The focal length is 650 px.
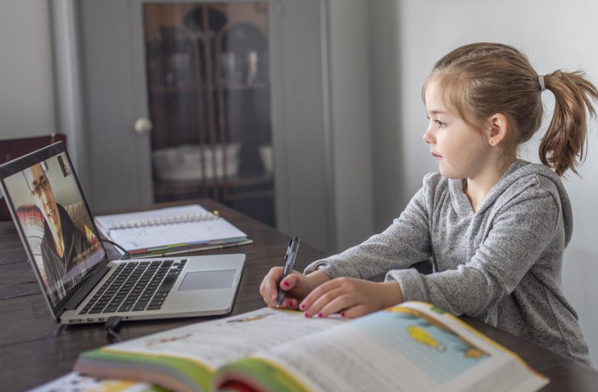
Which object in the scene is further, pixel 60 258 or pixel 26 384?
pixel 60 258

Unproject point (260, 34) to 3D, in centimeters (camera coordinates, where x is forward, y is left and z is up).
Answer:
(289, 17, 71)

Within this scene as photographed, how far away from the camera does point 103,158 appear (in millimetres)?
2719

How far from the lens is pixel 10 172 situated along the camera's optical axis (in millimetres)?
925

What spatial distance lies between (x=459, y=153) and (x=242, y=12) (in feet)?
6.15

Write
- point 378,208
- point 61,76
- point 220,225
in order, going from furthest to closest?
point 378,208
point 61,76
point 220,225

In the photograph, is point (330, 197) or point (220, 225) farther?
point (330, 197)

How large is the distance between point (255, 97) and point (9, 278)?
71.2 inches

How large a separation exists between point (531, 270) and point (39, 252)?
2.61ft

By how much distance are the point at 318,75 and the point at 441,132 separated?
183 centimetres

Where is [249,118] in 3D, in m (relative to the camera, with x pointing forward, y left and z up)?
(2.94, 0.22, 0.35)

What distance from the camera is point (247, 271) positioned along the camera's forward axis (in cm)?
123

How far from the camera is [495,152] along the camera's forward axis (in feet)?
3.95

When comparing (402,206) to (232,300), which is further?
(402,206)

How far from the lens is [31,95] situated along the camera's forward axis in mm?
2639

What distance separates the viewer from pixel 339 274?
112 centimetres

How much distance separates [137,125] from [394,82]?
113 cm

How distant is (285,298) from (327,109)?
6.90 feet

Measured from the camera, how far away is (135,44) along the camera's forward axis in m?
2.70

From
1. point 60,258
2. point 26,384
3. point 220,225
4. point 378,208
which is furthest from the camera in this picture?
point 378,208

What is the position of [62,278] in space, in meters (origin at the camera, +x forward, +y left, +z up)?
(1.00, 0.36, -0.13)

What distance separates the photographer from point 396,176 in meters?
2.95

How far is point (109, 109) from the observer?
8.86 feet
